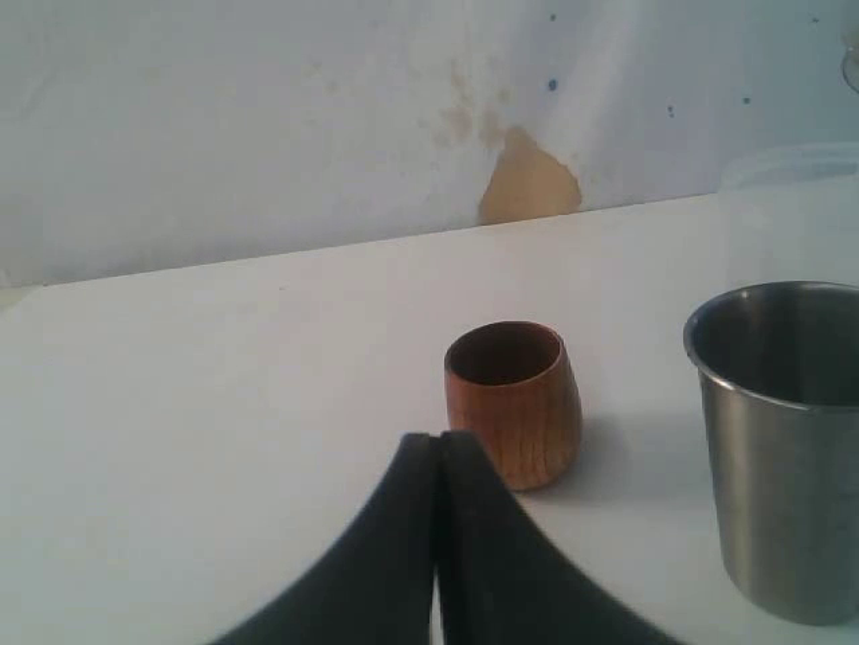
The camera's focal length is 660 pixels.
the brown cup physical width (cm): 6.9
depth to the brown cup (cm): 32.2
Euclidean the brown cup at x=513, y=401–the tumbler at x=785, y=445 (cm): 12.6
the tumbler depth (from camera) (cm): 22.2
